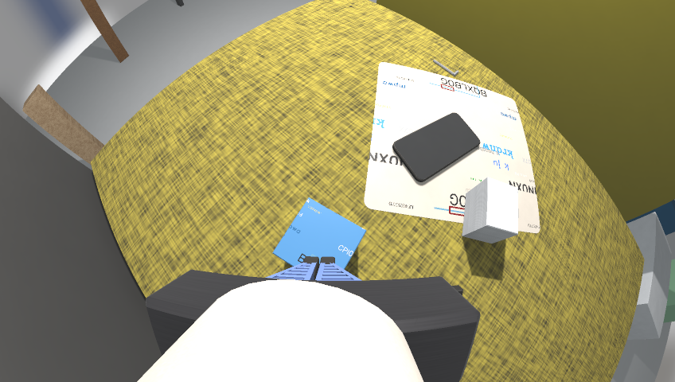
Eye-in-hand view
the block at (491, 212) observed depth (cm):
26.4
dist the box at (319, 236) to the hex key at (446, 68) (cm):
43.4
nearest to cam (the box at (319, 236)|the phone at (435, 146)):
box
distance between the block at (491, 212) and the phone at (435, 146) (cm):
14.0
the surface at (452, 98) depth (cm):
41.2
